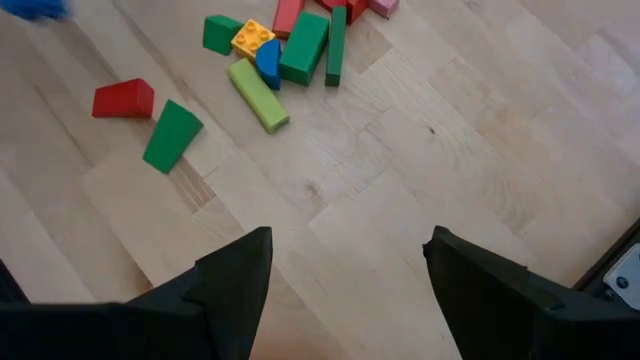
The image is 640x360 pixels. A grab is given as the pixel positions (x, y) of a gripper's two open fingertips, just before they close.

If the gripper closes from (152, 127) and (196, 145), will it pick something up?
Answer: Yes

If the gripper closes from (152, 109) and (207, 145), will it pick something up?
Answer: No

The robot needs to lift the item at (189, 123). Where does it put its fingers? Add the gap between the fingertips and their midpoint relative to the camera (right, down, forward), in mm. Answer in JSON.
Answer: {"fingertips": [[153, 124], [200, 141]], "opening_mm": 51, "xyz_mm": [-142, -48, 314]}

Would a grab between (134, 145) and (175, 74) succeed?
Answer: No

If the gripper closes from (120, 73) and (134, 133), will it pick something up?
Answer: Yes

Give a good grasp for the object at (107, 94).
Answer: [[121, 127], [124, 78]]

